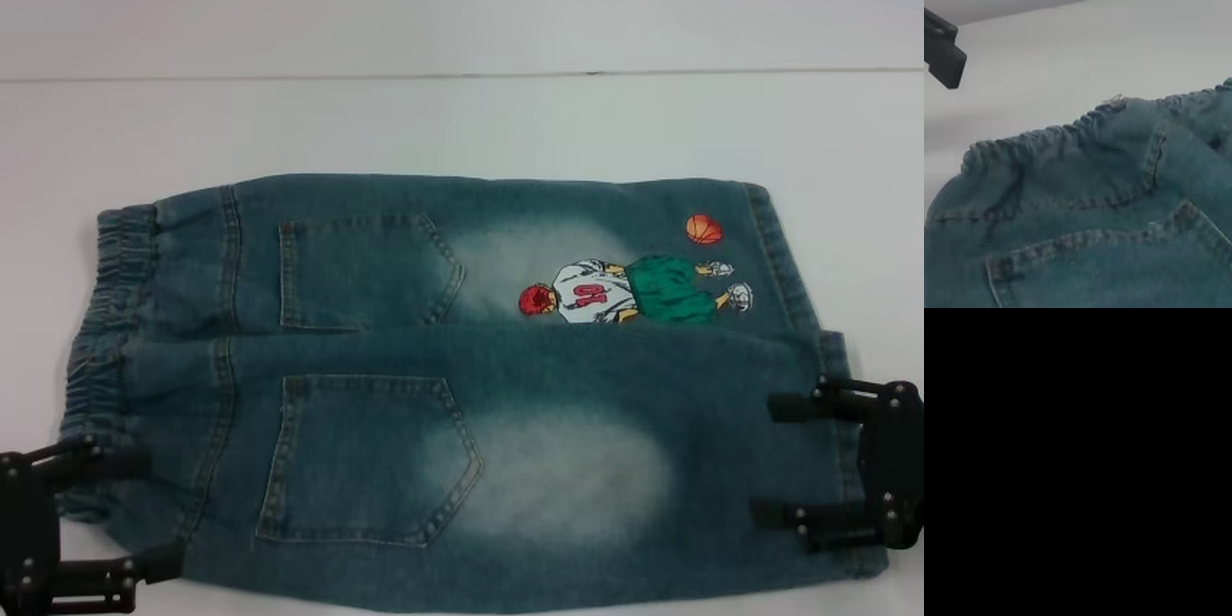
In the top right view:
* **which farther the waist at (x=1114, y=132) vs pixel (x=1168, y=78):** Pixel (x=1168, y=78).
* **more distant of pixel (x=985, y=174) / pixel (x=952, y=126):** Pixel (x=952, y=126).
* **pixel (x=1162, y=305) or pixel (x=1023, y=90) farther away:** Pixel (x=1023, y=90).
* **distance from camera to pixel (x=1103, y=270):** 44.5 cm.
